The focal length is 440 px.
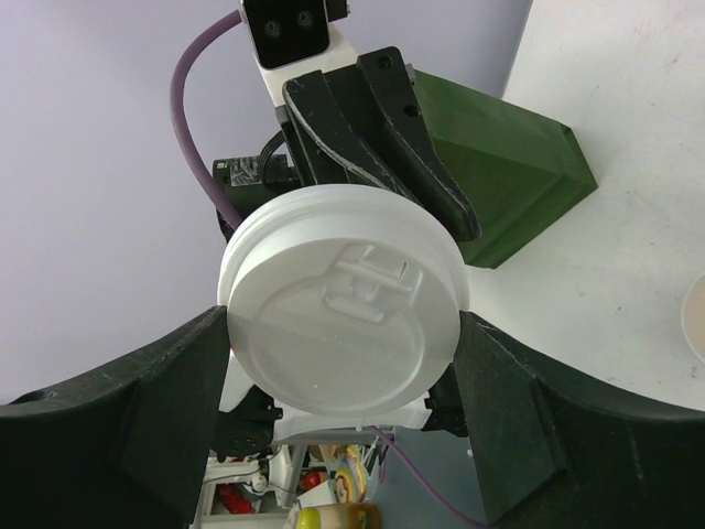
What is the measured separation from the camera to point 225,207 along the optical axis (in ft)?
0.942

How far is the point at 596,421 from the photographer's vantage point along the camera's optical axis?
63mm

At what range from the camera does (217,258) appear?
774 mm

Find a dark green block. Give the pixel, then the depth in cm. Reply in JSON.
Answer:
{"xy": [507, 177], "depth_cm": 50.9}

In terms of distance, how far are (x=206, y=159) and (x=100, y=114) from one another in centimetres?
16.1

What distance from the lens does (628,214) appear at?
490 mm

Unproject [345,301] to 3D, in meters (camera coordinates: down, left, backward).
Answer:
(0.012, 0.001, -0.133)

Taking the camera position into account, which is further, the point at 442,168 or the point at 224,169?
the point at 224,169

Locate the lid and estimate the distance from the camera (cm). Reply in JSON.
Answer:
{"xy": [342, 298], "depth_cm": 13.2}

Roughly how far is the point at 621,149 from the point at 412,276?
0.507 meters

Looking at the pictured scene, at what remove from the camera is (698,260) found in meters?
0.415

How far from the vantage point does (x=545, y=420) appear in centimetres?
7.9

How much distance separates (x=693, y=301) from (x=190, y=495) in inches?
18.40

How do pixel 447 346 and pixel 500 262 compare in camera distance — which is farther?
pixel 500 262

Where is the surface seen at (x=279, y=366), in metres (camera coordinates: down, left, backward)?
(0.035, 0.024, -0.149)

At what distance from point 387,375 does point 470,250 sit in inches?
20.16

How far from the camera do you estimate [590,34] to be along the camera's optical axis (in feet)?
1.897

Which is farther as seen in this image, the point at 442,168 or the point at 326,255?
the point at 442,168

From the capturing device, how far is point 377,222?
0.414 ft
